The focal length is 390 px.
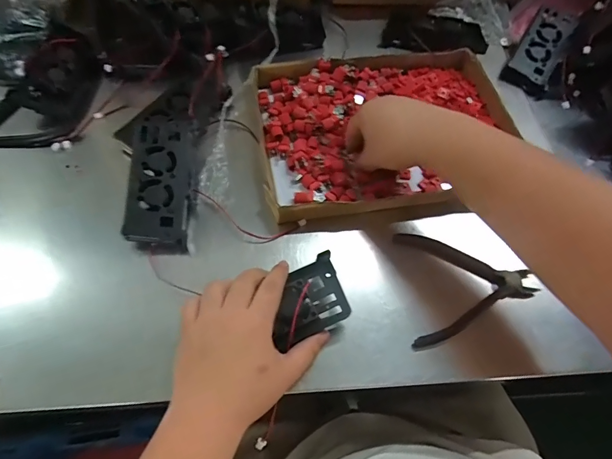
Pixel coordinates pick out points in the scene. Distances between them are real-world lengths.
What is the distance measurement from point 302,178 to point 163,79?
0.25m

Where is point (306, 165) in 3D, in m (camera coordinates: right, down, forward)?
(0.000, -0.075, 0.460)

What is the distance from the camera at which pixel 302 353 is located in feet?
1.16

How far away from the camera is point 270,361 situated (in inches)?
13.07

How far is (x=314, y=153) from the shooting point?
1.572 ft

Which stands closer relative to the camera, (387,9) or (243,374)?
(243,374)

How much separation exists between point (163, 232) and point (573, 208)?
0.37 metres

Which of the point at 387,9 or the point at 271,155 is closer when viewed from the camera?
the point at 271,155

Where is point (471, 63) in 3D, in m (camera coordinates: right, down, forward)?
(0.234, -0.234, 0.554)

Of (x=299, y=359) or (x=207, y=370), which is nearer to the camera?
(x=207, y=370)

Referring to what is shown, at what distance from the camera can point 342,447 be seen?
18.44 inches

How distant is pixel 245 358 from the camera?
32.4 centimetres

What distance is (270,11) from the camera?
0.54 meters

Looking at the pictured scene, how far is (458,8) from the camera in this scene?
628 mm

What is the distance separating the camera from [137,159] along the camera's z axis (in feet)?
1.41

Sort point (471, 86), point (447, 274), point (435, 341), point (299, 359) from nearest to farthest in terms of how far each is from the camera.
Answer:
point (299, 359), point (435, 341), point (447, 274), point (471, 86)

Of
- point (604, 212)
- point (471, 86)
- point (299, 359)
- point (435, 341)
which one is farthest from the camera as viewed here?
point (471, 86)

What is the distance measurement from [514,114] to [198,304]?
20.03 inches

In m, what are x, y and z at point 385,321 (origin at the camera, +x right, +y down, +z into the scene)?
(0.080, 0.092, 0.394)

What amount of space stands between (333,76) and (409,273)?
0.27 meters

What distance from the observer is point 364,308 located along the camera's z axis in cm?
40.1

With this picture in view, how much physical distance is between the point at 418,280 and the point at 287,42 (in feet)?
1.32

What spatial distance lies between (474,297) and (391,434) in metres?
0.20
